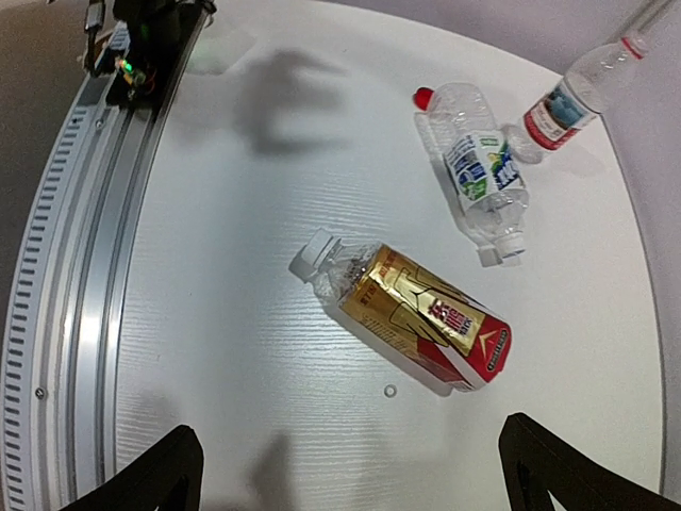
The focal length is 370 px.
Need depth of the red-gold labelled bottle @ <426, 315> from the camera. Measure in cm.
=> Maybe 26cm.
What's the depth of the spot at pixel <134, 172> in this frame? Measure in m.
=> 0.32m.
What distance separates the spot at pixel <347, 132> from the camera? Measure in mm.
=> It's about 391mm away.
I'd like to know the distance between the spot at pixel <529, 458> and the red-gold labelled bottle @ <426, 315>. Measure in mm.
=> Around 178mm, point to point.
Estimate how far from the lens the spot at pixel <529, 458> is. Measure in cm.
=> Roughly 8cm from the viewpoint.
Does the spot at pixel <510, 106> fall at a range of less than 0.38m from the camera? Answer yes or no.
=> no
